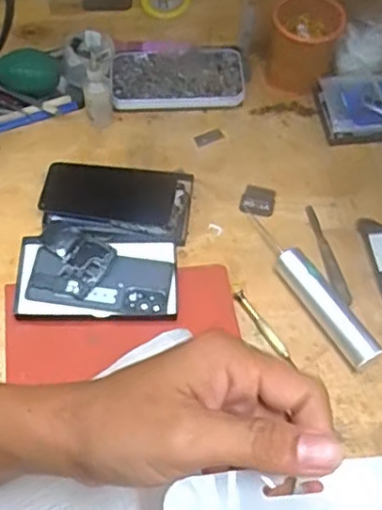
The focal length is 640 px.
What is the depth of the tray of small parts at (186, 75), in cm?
84.7
